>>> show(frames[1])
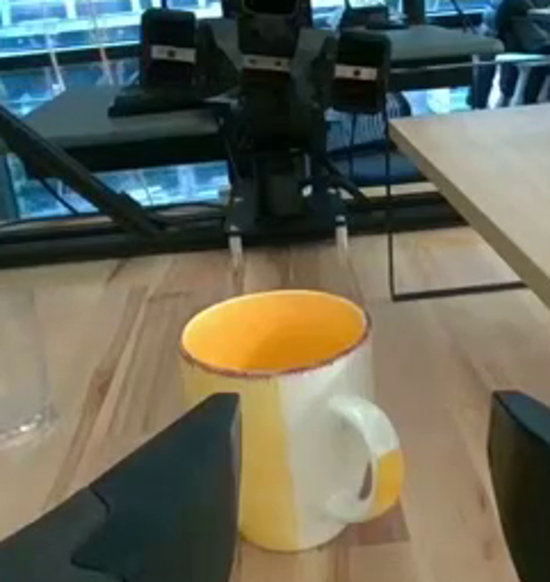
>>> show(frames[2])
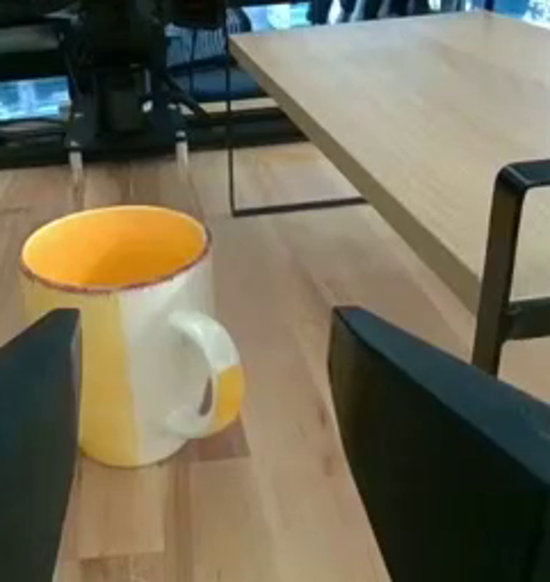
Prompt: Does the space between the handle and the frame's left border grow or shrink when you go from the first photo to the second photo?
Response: shrink

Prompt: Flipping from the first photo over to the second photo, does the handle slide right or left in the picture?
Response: left

